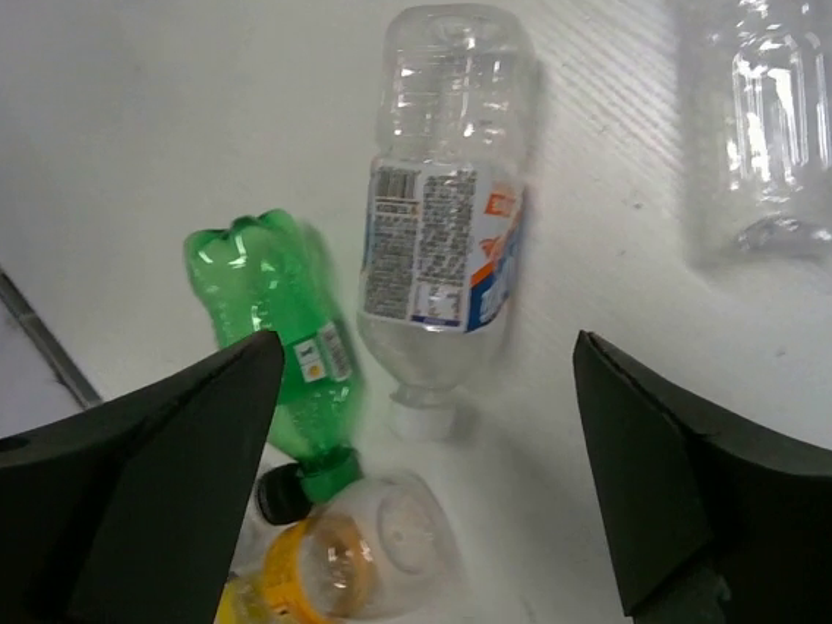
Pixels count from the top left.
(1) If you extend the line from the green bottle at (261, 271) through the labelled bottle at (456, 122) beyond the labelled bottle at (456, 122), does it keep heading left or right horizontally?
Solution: Right
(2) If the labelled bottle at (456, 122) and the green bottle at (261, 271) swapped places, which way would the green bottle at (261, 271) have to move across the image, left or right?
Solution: Right
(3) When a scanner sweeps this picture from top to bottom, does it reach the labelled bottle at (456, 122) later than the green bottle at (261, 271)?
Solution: No
